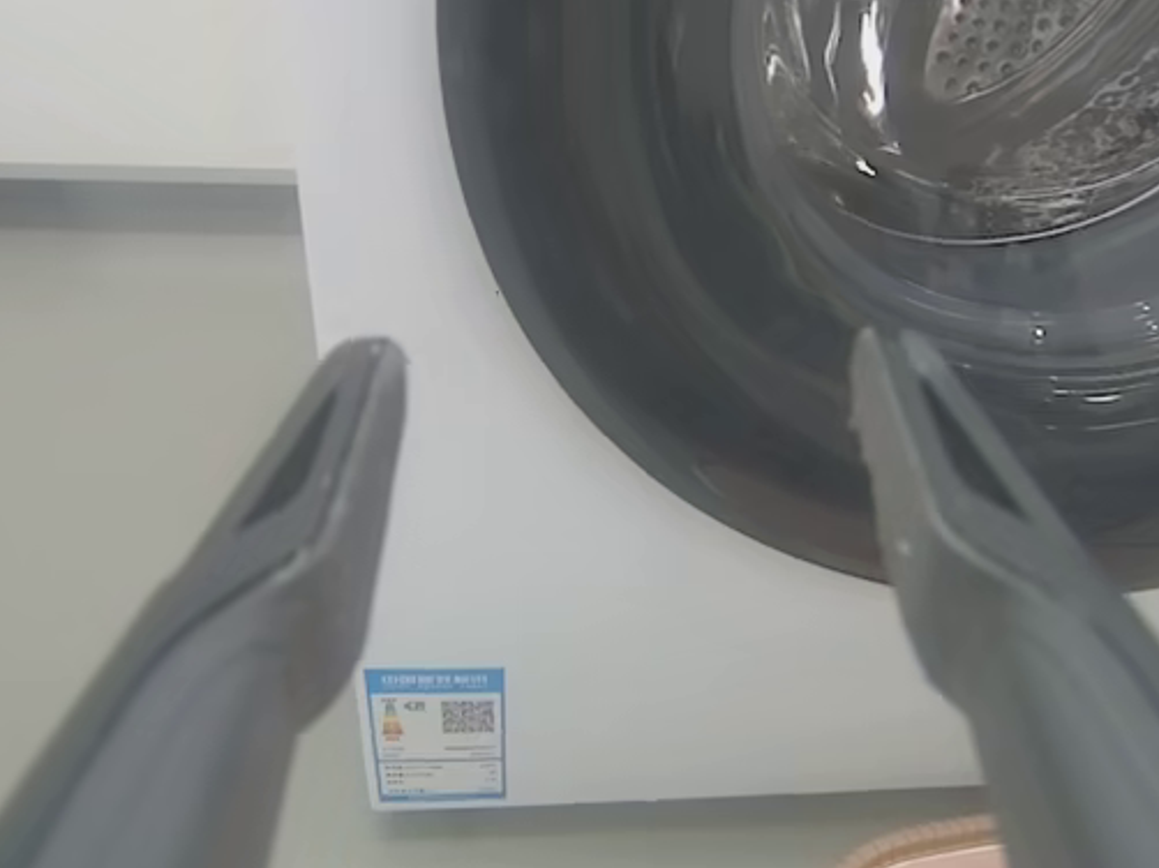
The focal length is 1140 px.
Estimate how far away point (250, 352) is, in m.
1.008
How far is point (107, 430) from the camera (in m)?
0.903
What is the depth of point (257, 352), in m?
1.009
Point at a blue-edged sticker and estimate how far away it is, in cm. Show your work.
Position in the image: (435, 705)
Opposite edges: (371, 736), (505, 734)
Apparent span = sqrt((505 - 371)^2 + (736 - 734)^2) = 134 px
Physical span ≈ 6.7 cm
Depth = focal length * physical span / apparent span = 1140 * 6.7 / 134 = 57.0 cm
